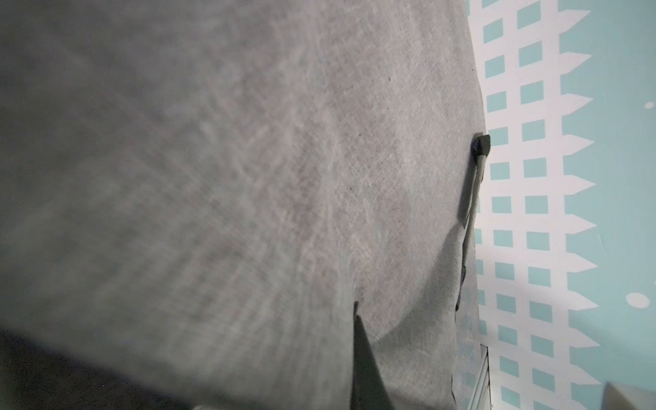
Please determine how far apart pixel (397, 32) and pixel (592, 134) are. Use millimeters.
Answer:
433 millimeters
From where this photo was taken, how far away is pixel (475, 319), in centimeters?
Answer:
41.0 centimeters
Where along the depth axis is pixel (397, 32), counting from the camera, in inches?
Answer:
4.7 inches
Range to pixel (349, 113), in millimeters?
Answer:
89 millimeters
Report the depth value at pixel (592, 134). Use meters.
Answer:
0.349 meters
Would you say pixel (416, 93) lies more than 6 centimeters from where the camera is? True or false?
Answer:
true
